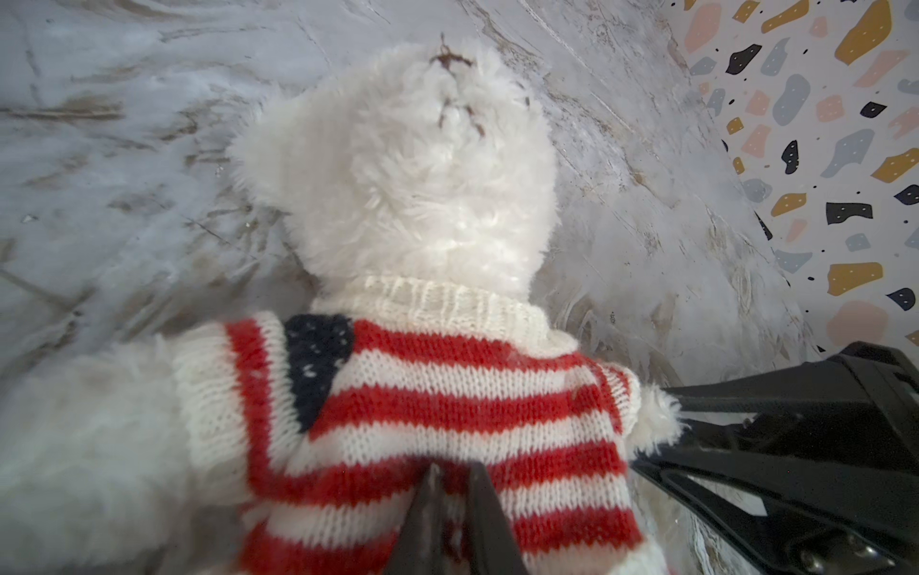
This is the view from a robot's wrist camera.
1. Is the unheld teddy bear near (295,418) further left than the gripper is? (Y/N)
Y.
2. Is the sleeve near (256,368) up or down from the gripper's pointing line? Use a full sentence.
To aim directly at the sleeve near (256,368), the end effector must shift, in its own frame, up.
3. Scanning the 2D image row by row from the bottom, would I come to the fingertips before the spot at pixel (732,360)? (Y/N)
Y.
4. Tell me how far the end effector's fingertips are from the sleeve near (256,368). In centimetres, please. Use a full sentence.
The straight-line distance between the gripper tips and the sleeve near (256,368) is 6.2 cm.
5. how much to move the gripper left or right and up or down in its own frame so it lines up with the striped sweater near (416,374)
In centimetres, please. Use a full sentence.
To line the gripper up with the striped sweater near (416,374) in its own frame, it should move 0.9 cm left and 3.1 cm up.
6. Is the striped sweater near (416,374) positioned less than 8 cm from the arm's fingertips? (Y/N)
Y.
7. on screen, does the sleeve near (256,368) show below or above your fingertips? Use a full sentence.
The sleeve near (256,368) appears above the fingertips in the photo.
